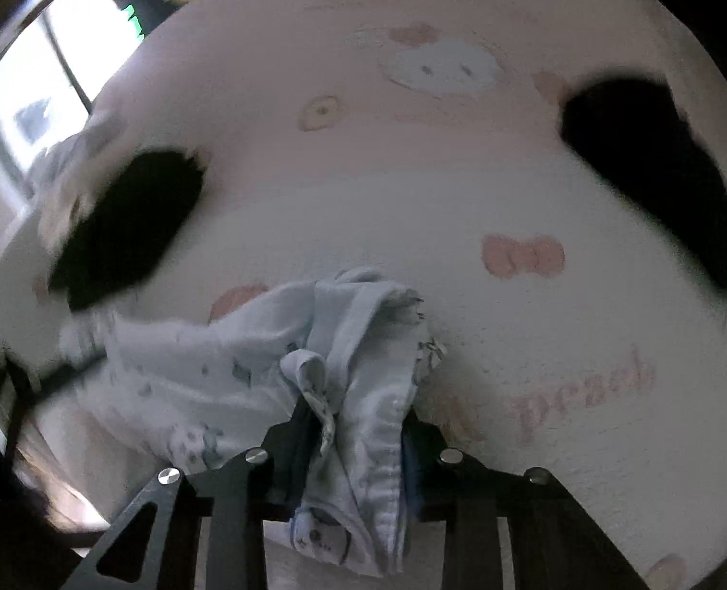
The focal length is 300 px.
Prompt: What's the z-distance of point (413,68) from the camera? In cm, please. No need to be exact. Use a full sentence.
Response: The camera is separated from point (413,68) by 35cm.

Prompt: Estimate how far from the lens point (521,88) is. In cm, please. No need to be exact. Use a full sentence.
Response: Looking through the camera, point (521,88) is about 33cm away.

Prompt: Is point (555,410) farther from the camera than point (381,155)? Return a boolean.
Response: false

Prompt: point (480,310) vs point (382,71), which is further away
Use a full sentence.
Response: For point (480,310) versus point (382,71), the deeper object is point (382,71).

Prompt: distance camera point (513,206)
In cm, please. No need to be exact. Use a full sentence.
Response: The distance from the camera to point (513,206) comes out to 22cm.

Prompt: So how far is point (555,410) from point (521,88)? In cm, please. No need to be exact. Use a full sentence.
Response: Between point (555,410) and point (521,88), the distance is 46cm.

Prompt: Measure how far point (381,155) and point (480,310) are from each other. In cm, please. No need to be exact. Use a full sentence.
Response: The distance of point (381,155) from point (480,310) is about 23cm.

